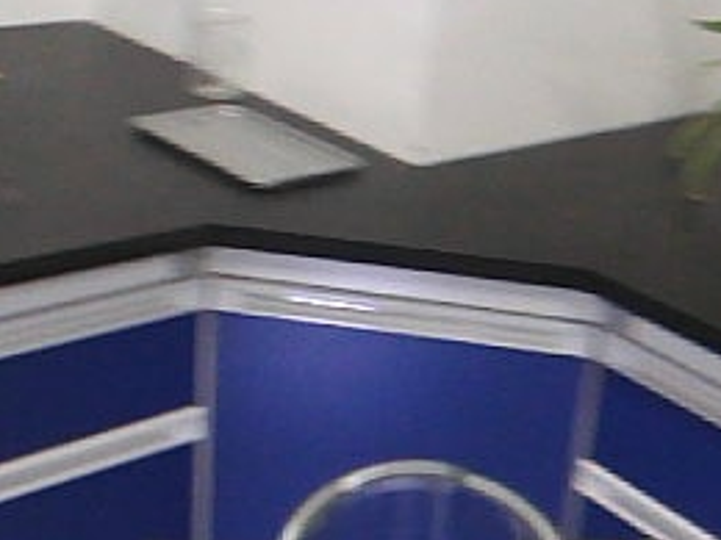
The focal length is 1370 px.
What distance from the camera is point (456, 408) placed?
131.1 cm

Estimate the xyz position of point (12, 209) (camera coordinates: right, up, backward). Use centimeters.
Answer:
(-31.0, 5.4, -123.4)

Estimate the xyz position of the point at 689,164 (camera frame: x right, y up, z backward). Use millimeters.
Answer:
(366, 118, -1521)

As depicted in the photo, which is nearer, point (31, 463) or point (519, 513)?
point (519, 513)

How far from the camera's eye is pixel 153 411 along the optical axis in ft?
4.284

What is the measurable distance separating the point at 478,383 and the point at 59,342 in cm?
38.8

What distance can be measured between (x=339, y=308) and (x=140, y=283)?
185 mm

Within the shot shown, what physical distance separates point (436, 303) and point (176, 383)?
10.35 inches

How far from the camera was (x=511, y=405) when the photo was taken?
130.3 cm

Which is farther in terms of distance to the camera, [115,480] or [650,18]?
[650,18]

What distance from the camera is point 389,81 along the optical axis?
144.9 cm

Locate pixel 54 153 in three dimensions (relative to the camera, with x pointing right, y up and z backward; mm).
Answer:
(-307, 117, -1385)

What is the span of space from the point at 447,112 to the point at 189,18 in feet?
1.440

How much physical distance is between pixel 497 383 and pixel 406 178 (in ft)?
0.806

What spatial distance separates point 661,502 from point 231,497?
0.427 metres

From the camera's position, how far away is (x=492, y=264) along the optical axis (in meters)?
1.233

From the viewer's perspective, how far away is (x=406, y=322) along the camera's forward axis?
4.190 feet

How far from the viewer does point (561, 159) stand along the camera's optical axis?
150.5cm

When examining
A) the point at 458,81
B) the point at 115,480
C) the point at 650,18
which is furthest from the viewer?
the point at 650,18

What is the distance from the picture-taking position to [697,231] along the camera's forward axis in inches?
52.31

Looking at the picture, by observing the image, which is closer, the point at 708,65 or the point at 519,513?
the point at 519,513

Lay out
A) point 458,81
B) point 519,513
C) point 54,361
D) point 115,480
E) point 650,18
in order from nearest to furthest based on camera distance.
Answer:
point 519,513
point 54,361
point 115,480
point 458,81
point 650,18

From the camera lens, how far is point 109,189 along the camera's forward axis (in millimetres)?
1299
